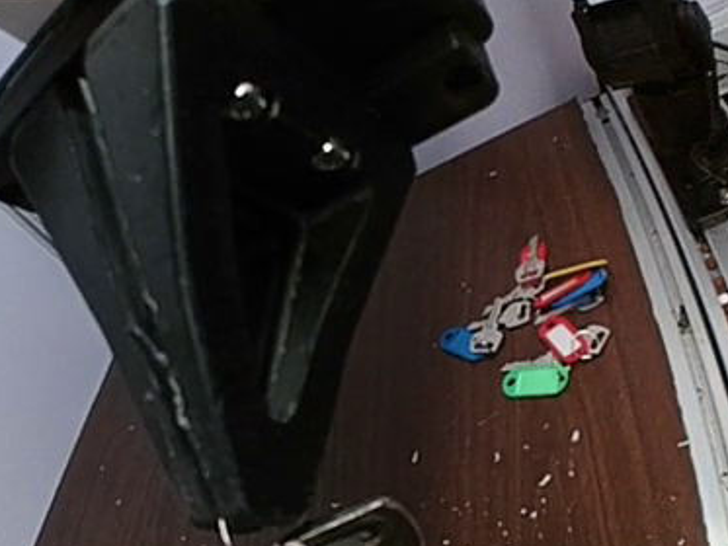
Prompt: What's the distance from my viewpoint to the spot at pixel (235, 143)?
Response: Roughly 10.3cm.

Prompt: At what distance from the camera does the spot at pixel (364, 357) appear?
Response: The spot at pixel (364, 357) sits about 55.1cm away.

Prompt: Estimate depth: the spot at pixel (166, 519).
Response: That's 55.0cm.

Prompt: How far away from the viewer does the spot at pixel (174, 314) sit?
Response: I'd estimate 8.5cm.

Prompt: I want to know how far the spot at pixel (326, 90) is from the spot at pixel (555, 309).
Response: I'd say 37.8cm.

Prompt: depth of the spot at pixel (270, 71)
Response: 10.0cm.

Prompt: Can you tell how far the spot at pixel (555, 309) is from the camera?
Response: About 45.7cm from the camera.

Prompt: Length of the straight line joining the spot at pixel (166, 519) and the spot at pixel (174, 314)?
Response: Estimated: 53.7cm.

